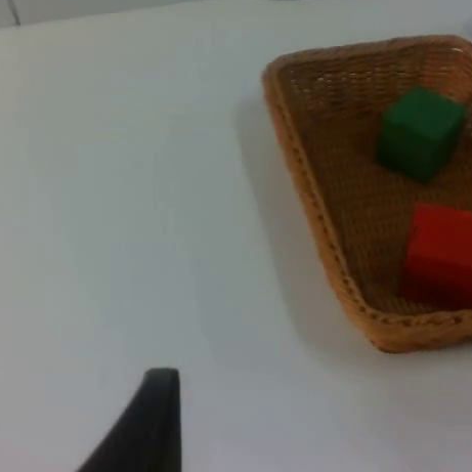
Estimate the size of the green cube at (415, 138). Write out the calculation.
Real span ≈ 6.9 cm
Edges: (401, 172), (436, 93)
Span in pixels = √((436 − 401)² + (172 − 93)²) = 86 px
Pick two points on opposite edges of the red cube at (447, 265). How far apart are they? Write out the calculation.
Real span ≈ 6.6 cm
Edges: (440, 304), (458, 210)
Span in pixels = √((458 − 440)² + (304 − 210)²) = 96 px
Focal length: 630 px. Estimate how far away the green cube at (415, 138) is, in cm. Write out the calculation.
Depth = focal length × real span ÷ span in pixels = 630 × 6.9 ÷ 86 = 50.5 cm
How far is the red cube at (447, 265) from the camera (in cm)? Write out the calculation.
Depth = focal length × real span ÷ span in pixels = 630 × 6.6 ÷ 96 = 43.3 cm
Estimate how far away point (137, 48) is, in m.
0.684
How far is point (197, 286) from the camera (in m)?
0.479
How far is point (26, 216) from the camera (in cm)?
53.4
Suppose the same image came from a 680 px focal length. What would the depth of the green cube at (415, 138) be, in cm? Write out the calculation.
Depth = focal length × real span ÷ span in pixels = 680 × 6.9 ÷ 86 = 54.6 cm
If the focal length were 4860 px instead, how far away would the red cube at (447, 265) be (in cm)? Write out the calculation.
Depth = focal length × real span ÷ span in pixels = 4860 × 6.6 ÷ 96 = 334.1 cm
